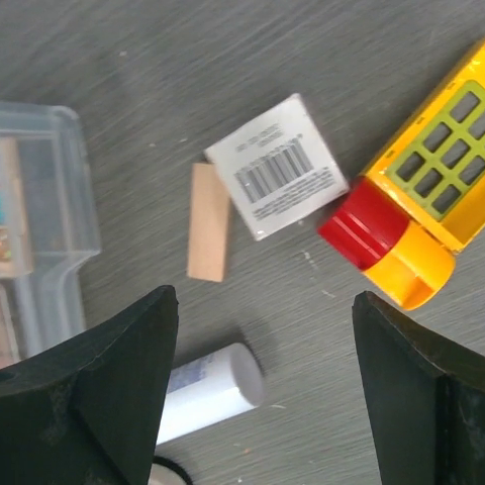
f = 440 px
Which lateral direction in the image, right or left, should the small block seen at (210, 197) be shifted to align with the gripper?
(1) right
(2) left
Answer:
1
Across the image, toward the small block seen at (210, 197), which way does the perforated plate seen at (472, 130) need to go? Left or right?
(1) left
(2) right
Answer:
1
